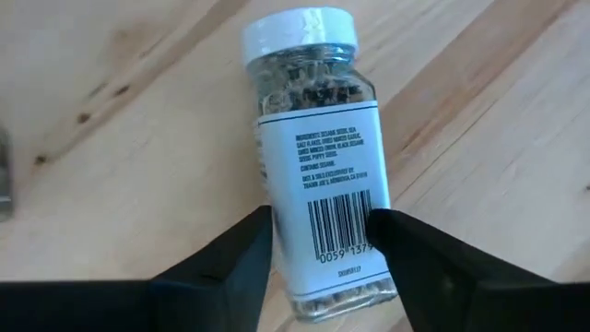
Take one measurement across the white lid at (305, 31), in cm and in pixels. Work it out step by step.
True size ≈ 4.1 cm
Endpoints: (243, 40), (354, 25)
Size in the image = √((354 - 243)² + (40 - 25)²) = 112 px
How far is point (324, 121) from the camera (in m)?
0.10
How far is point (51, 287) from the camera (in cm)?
3.4
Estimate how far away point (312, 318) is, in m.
0.11
